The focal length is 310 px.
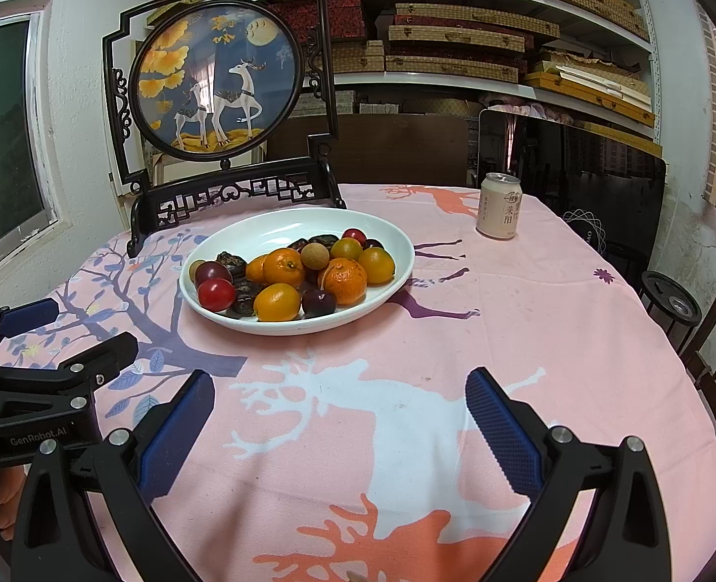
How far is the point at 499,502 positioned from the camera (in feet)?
0.44

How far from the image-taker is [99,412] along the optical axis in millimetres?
172

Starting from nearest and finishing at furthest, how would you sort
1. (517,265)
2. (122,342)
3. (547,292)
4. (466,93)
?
1. (122,342)
2. (547,292)
3. (517,265)
4. (466,93)

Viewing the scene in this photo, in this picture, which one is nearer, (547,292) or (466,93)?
(547,292)

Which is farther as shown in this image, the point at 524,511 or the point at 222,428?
the point at 222,428

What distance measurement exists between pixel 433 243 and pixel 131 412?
0.39 meters

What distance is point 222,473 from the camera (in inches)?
6.06

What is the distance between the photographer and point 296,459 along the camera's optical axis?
0.548 ft

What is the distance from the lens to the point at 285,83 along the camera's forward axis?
1.375 feet

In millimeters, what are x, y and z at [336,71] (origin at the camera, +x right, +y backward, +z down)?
(-71, -956, -851)

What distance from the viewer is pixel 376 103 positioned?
1.09 meters

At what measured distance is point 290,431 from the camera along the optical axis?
0.18m

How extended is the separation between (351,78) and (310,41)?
2.347ft

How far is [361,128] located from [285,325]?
108.8 cm

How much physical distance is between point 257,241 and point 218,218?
17.6 centimetres

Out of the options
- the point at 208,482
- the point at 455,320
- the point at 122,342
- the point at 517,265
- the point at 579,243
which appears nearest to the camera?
the point at 122,342

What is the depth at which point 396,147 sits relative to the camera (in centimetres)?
108.9

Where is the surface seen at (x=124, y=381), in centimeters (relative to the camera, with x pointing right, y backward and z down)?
(-20.5, -20.3, 8.3)

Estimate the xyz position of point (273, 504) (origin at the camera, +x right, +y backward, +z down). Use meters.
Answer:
(-0.047, -0.140, 0.124)

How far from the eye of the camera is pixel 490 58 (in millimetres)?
860

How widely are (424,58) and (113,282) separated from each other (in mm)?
1192

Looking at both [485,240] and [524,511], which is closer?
[524,511]

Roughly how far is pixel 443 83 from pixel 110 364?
125.8 centimetres
